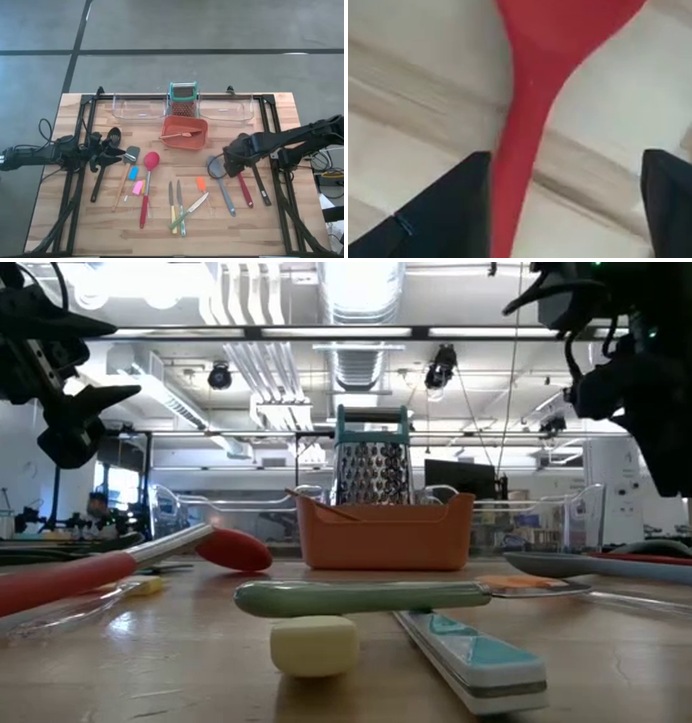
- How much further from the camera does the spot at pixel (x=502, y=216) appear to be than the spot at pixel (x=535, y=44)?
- ~0.025m.
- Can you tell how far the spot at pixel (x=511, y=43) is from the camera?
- ~0.165m.
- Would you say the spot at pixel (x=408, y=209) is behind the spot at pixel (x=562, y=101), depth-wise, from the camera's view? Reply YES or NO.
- NO.
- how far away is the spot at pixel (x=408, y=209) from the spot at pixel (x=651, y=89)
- ~0.121m.
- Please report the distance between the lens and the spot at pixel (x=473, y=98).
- ~0.177m.
